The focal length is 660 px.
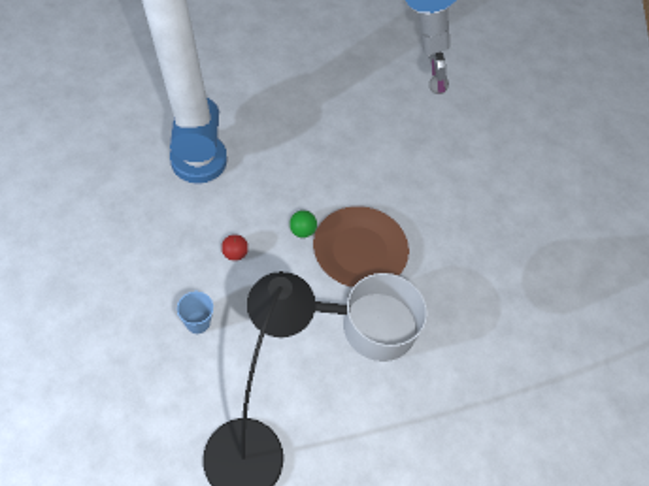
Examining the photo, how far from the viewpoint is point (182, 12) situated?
48.79 inches

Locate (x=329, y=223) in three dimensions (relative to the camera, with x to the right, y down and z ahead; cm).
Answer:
(1.0, -4.8, 158.9)

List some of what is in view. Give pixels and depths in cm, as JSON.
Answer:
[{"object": "pot", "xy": [382, 317], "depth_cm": 148.8}, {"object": "plate", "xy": [359, 245], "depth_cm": 158.0}]

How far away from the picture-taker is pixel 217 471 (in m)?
1.269

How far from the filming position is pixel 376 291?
1504 millimetres

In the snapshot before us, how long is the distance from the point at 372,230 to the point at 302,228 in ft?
0.601

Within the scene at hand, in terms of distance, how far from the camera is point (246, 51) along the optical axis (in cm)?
188.9

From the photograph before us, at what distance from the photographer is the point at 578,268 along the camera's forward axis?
160.7 cm

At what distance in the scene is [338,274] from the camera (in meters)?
1.524

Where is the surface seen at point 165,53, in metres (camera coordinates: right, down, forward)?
(-0.323, -0.382, 1.306)

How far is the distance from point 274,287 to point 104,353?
1.724ft

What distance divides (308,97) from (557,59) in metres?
0.764

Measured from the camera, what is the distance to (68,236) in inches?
60.08

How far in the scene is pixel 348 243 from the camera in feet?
5.183
